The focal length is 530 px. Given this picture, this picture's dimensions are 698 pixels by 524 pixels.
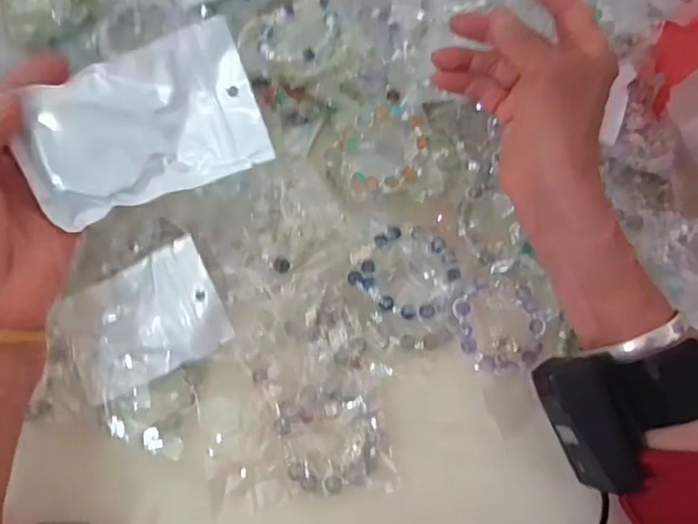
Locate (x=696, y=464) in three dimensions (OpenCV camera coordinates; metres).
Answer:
(0.173, 0.100, 0.277)

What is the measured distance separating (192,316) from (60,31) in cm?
23.8

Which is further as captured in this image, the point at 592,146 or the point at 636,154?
the point at 636,154

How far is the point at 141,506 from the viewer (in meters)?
0.301

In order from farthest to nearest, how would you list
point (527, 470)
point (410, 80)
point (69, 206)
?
point (410, 80), point (527, 470), point (69, 206)

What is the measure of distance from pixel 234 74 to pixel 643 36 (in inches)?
12.04

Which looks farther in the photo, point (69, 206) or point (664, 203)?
point (664, 203)

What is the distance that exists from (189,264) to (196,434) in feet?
0.321

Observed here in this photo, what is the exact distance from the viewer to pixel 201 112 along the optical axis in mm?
277

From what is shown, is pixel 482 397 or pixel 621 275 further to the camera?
pixel 482 397

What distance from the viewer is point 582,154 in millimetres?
281

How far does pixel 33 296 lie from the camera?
0.253m

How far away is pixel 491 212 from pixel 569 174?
0.276 feet

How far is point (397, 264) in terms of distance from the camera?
1.137 feet

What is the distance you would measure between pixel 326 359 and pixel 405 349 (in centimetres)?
5.2

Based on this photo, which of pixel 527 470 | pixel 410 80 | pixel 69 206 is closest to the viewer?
pixel 69 206

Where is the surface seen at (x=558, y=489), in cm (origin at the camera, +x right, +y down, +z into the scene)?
(11.9, 13.0, 31.5)

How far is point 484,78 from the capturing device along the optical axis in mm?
334

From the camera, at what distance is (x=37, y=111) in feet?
0.834

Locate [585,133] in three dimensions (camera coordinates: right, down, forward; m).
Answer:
(0.125, -0.068, 0.284)

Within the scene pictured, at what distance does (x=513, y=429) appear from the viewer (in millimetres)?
326

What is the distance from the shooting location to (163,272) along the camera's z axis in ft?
0.997

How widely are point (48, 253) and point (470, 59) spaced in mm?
268
